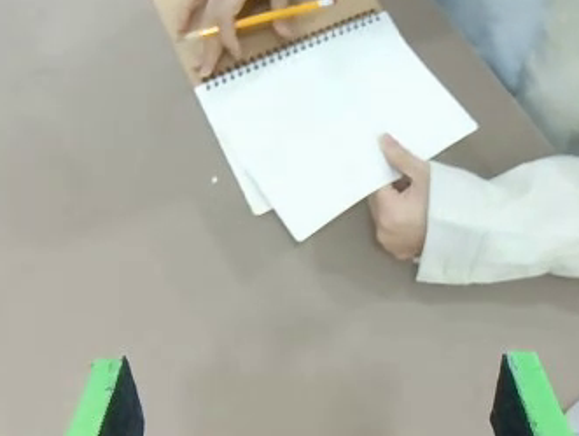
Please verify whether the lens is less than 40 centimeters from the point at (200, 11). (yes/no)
no
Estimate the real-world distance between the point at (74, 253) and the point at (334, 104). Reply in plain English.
My estimate is 28 centimeters.
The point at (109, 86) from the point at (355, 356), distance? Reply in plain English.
34 centimeters or so.
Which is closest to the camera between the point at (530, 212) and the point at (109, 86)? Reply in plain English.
It's the point at (530, 212).
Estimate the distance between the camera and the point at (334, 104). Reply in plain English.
59 centimeters, roughly.
